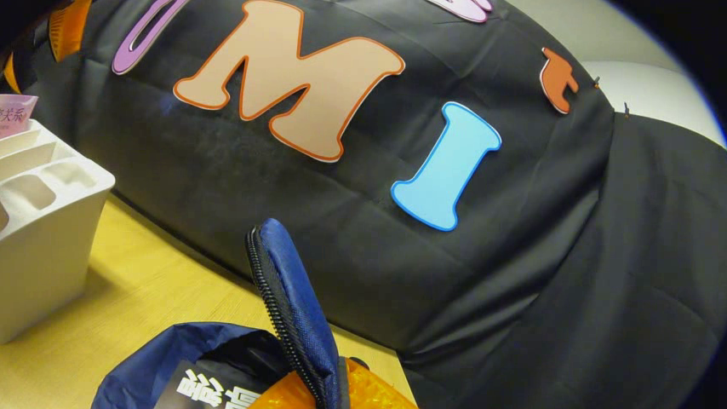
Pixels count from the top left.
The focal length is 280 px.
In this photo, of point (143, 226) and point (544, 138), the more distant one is point (544, 138).
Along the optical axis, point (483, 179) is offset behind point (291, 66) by one hundred twenty-nine millimetres.
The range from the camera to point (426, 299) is five hundred ninety-six millimetres.
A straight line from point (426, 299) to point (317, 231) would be three hundred fifteen millimetres long.
